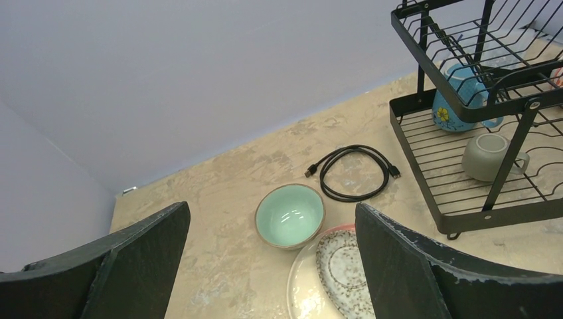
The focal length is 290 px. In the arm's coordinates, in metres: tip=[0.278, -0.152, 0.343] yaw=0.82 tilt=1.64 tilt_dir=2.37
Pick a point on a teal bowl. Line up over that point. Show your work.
Teal bowl: pixel (290, 211)
Spot straight below the gripper: below the image
Error right in the image ≈ -0.067 m
Error up in the image ≈ 0.214 m
Image right, in the arm's axes = (cos(yaw), sin(yaw)) = (cos(0.82), sin(0.82)) = (0.682, 0.731)
Image up, in the arm's axes = (-sin(yaw), cos(yaw)) = (-0.731, 0.682)
Move = error right × image right + error up × image up = -0.067 × (0.682, 0.731) + 0.214 × (-0.731, 0.682) = (-0.202, 0.097) m
New position = tip + move = (0.278, -0.152) + (-0.202, 0.097) = (0.076, -0.055) m
Length of the move = √((-0.202)² + 0.097²) = 0.224 m
Lined up to begin with (within 0.02 m)? 0.224 ≥ 0.02, so no
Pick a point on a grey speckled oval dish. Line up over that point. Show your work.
Grey speckled oval dish: pixel (338, 259)
Spot straight below the gripper: below the image
Error right in the image ≈ 0.004 m
Error up in the image ≈ 0.122 m
Image right, in the arm's axes = (cos(yaw), sin(yaw)) = (cos(0.82), sin(0.82)) = (0.682, 0.731)
Image up, in the arm's axes = (-sin(yaw), cos(yaw)) = (-0.731, 0.682)
Move = error right × image right + error up × image up = 0.004 × (0.682, 0.731) + 0.122 × (-0.731, 0.682) = (-0.086, 0.086) m
New position = tip + move = (0.278, -0.152) + (-0.086, 0.086) = (0.192, -0.066) m
Length of the move = √((-0.086)² + 0.086²) = 0.122 m
Lined up to begin with (within 0.02 m)? 0.122 ≥ 0.02, so no
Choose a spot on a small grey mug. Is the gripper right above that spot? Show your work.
Small grey mug: pixel (487, 145)
Spot straight below the gripper: below the image
Error right in the image ≈ 0.256 m
Error up in the image ≈ 0.234 m
Image right, in the arm's axes = (cos(yaw), sin(yaw)) = (cos(0.82), sin(0.82)) = (0.682, 0.731)
Image up, in the arm's axes = (-sin(yaw), cos(yaw)) = (-0.731, 0.682)
Move = error right × image right + error up × image up = 0.256 × (0.682, 0.731) + 0.234 × (-0.731, 0.682) = (0.004, 0.347) m
New position = tip + move = (0.278, -0.152) + (0.004, 0.347) = (0.282, 0.195) m
Length of the move = √(0.004² + 0.347²) = 0.347 m
Lined up (within 0.02 m)? 0.347 ≥ 0.02, so no
